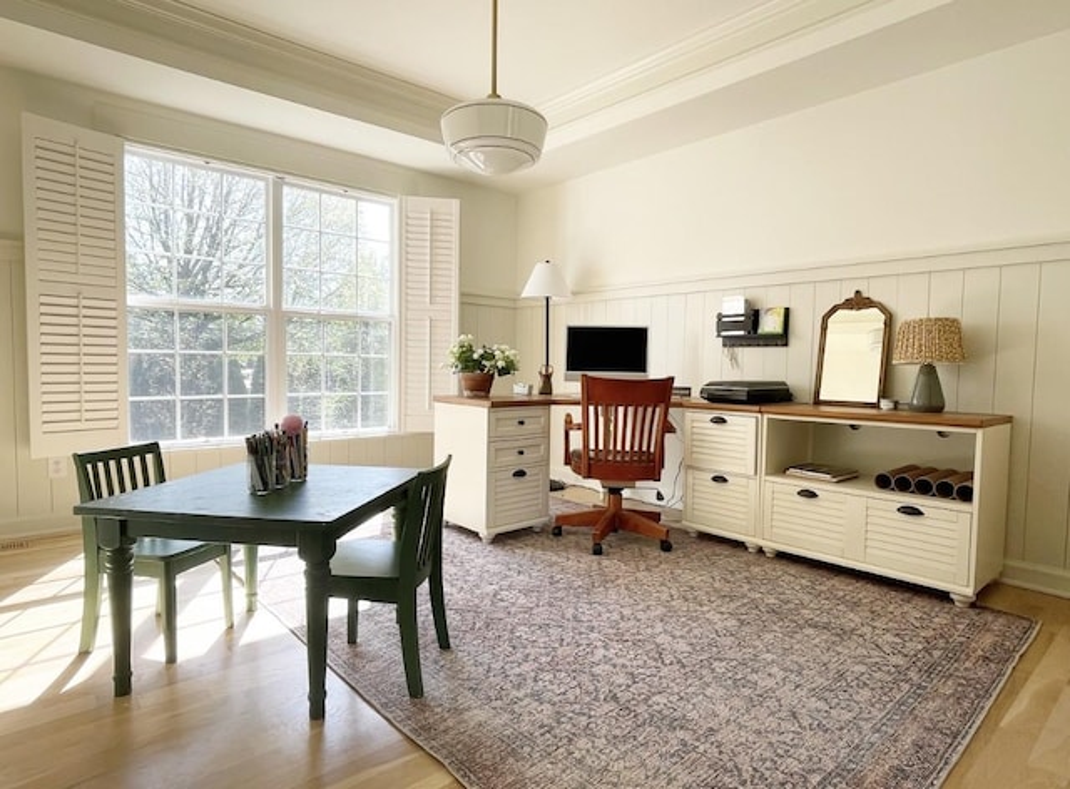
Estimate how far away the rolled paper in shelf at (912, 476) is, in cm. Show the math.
Edge pixels: (892, 488), (937, 470)
Physical size ~ 22.4 cm
Size in the image = sqrt((937 - 892)**2 + (488 - 470)**2) = 48 px
Focal length ~ 600 px
Depth = focal length * physical size / size in the image = 600 * 22.4 / 48 = 280.0 cm
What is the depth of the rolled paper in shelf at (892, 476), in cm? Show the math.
Edge pixels: (873, 480), (919, 467)
Physical size ~ 22.6 cm
Size in the image = sqrt((919 - 873)**2 + (480 - 467)**2) = 48 px
Depth = focal length * physical size / size in the image = 600 * 22.6 / 48 = 282.5 cm
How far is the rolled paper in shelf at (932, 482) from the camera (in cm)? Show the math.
Edge pixels: (915, 491), (958, 473)
Physical size ~ 21.1 cm
Size in the image = sqrt((958 - 915)**2 + (491 - 473)**2) = 47 px
Depth = focal length * physical size / size in the image = 600 * 21.1 / 47 = 269.4 cm
